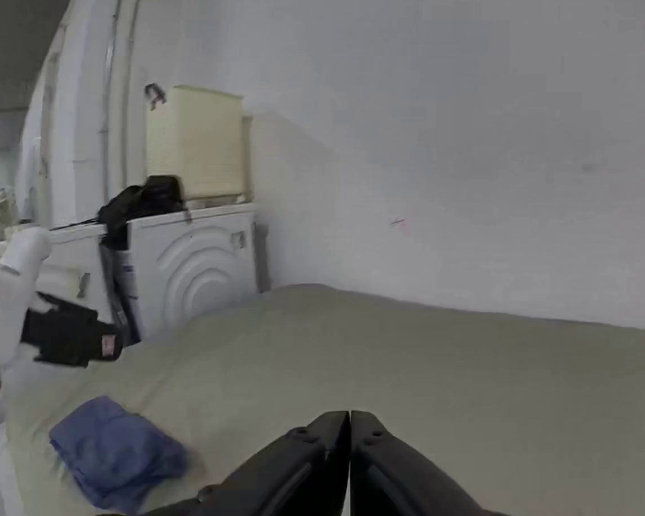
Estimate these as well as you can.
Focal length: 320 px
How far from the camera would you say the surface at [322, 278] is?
133.2cm
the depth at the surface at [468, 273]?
99.8cm
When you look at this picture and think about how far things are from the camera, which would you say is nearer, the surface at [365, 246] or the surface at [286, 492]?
the surface at [286, 492]
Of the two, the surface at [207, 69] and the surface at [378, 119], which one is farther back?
the surface at [207, 69]
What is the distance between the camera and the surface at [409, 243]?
109.8cm
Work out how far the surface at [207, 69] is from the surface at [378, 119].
109.8cm
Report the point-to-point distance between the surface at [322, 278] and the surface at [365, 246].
24.6cm
